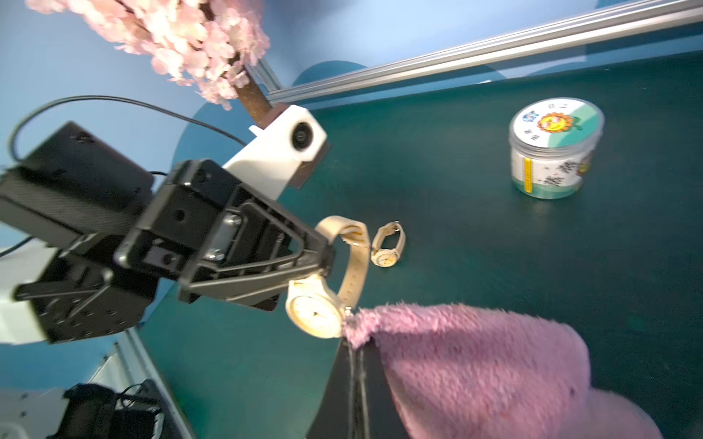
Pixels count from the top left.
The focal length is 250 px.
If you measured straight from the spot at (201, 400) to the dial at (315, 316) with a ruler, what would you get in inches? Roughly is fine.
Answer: ~17 inches.
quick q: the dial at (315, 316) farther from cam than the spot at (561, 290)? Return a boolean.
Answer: False
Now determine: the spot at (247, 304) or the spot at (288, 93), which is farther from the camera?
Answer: The spot at (288, 93).
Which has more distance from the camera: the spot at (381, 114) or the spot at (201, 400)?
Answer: The spot at (381, 114).
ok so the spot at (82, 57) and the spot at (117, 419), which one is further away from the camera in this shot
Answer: The spot at (82, 57).
